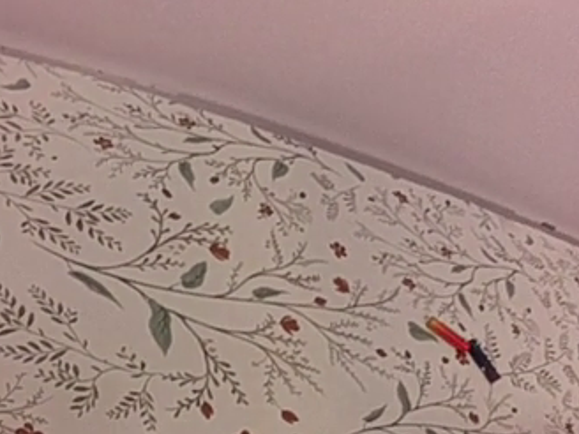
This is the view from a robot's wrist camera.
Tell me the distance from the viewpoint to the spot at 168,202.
roughly 44.7 cm
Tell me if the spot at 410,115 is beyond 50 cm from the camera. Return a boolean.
true
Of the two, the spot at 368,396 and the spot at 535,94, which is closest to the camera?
the spot at 368,396
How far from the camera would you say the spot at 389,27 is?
roughly 56.4 cm
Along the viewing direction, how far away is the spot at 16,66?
roughly 47.0 cm
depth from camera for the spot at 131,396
roughly 32.4 cm
